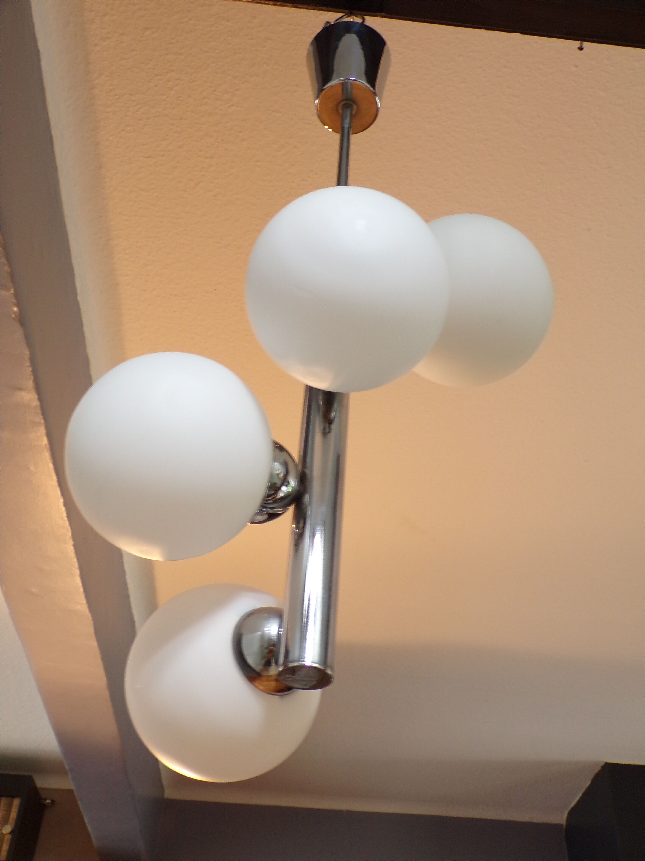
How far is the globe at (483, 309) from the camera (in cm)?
78.3
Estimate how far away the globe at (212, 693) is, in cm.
69.3
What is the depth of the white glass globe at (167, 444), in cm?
64.4
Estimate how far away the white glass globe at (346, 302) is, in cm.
65.7
